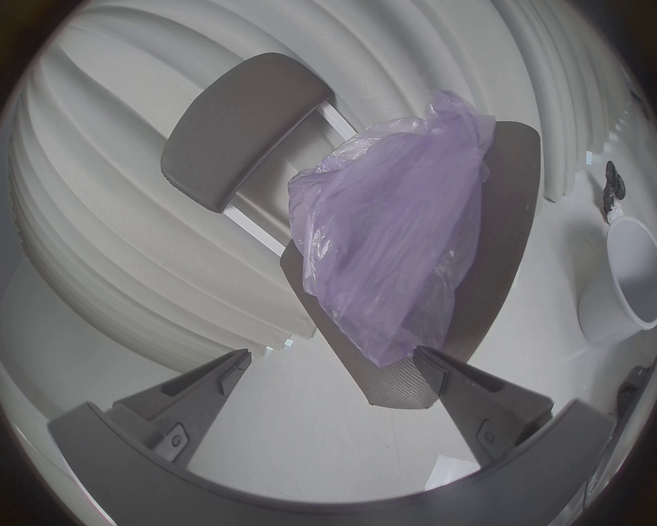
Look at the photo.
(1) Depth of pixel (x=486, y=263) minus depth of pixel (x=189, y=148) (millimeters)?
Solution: -145 mm, approximately.
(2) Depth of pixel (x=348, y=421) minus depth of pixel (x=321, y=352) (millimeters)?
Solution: -246 mm, approximately.
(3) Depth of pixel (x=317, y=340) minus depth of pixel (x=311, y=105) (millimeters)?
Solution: 444 mm, approximately.
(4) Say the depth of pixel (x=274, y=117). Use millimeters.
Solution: Roughly 302 mm from the viewpoint.
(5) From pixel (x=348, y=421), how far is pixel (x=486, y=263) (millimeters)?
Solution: Straight line: 638 mm.
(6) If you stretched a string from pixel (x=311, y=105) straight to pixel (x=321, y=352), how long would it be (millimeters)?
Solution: Approximately 838 mm.
